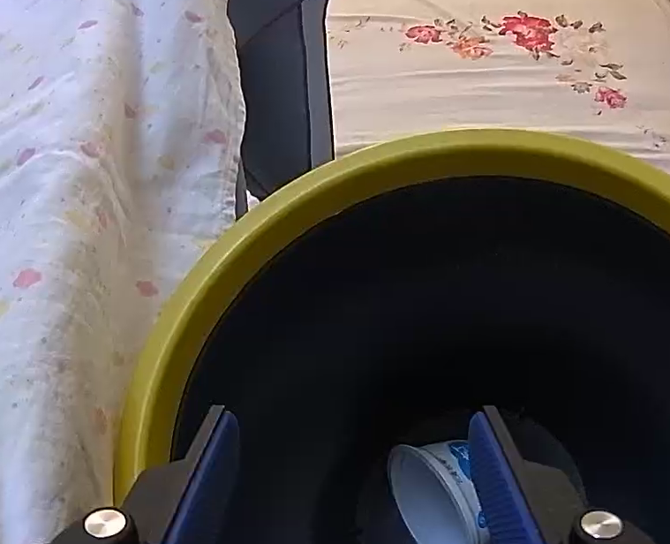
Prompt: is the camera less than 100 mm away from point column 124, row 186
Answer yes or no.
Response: No

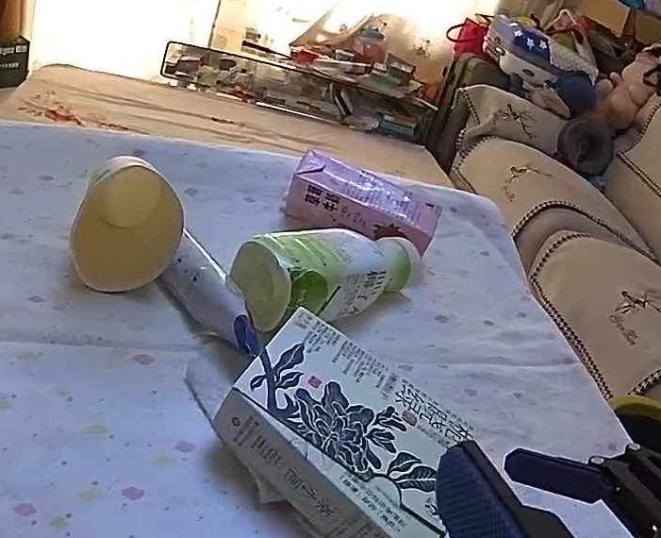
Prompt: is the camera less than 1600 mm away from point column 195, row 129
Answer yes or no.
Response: No

